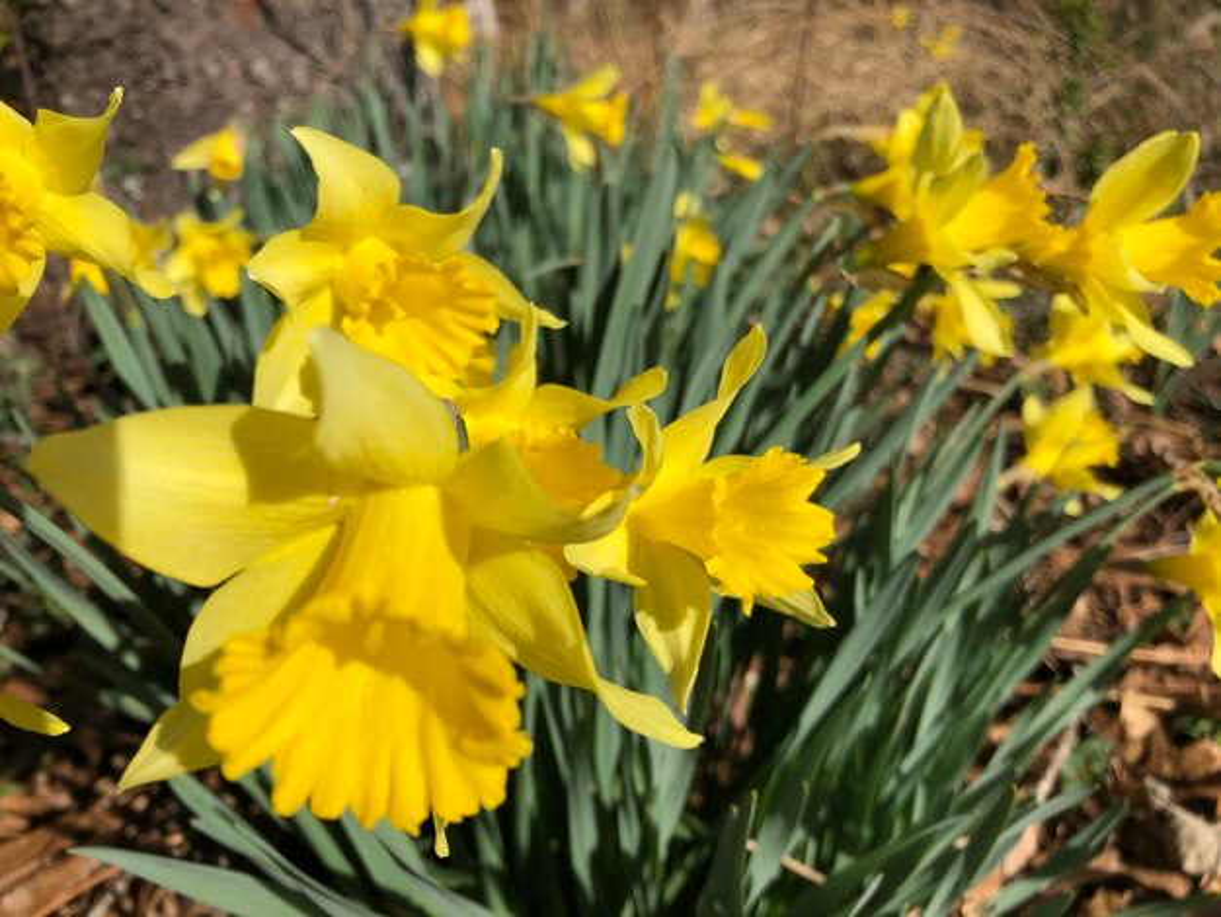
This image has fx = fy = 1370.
the yellow petal at (192,484) width across: 2.2cm
the yellow petal at (192,484) major axis length: 3.9cm
